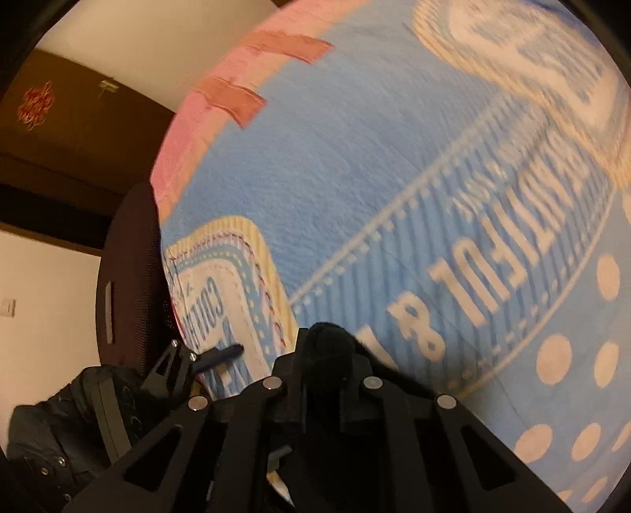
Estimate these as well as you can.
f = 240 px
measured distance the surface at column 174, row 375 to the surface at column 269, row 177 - 22.0 centimeters
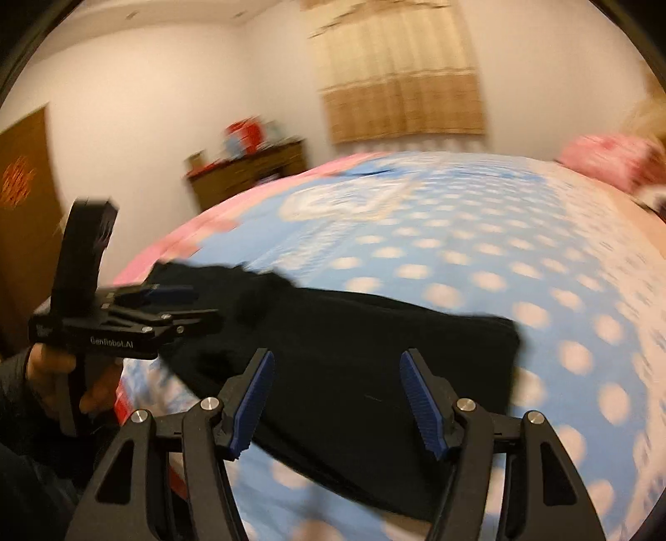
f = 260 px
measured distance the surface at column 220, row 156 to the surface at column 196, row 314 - 271.7 centimeters
